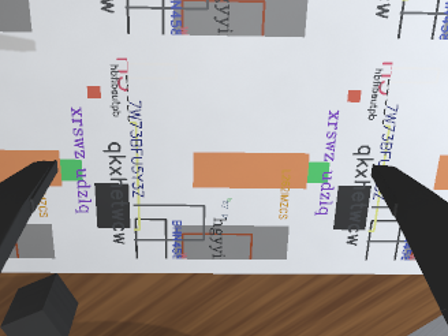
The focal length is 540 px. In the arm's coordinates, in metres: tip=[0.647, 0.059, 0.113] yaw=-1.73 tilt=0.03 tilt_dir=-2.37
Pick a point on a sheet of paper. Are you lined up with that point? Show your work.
Sheet of paper: pixel (211, 38)
Where the gripper would land: (212, 76)
Gap right in the image ≈ 0.000 m
Gap up in the image ≈ 0.018 m
Image right, in the arm's axes = (cos(yaw), sin(yaw)) = (cos(-1.73), sin(-1.73)) = (-0.159, -0.987)
Image up, in the arm's axes = (-sin(yaw), cos(yaw)) = (0.987, -0.159)
Move = gap right × image right + gap up × image up = 0.000 × (-0.159, -0.987) + 0.018 × (0.987, -0.159) = (0.018, -0.003) m
Target = tip + move = (0.647, 0.059) + (0.018, -0.003) = (0.665, 0.056) m
Length of the move = √(0.018² + (-0.003)²) = 0.018 m
Lined up (within 0.02 m)? 0.018 < 0.02, so yes
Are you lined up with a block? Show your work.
Block: pixel (40, 316)
Where the gripper would land: (212, 76)
Gap right in the image ≈ -0.083 m
Gap up in the image ≈ -0.116 m
Image right, in the arm's axes = (cos(yaw), sin(yaw)) = (cos(-1.73), sin(-1.73)) = (-0.159, -0.987)
Image up, in the arm's axes = (-sin(yaw), cos(yaw)) = (0.987, -0.159)
Move = gap right × image right + gap up × image up = -0.083 × (-0.159, -0.987) + (-0.116) × (0.987, -0.159) = (-0.101, 0.100) m
Target = tip + move = (0.647, 0.059) + (-0.101, 0.100) = (0.546, 0.159) m
Length of the move = √((-0.101)² + 0.100²) = 0.142 m
Lined up (within 0.02 m)? 0.142 ≥ 0.02, so no
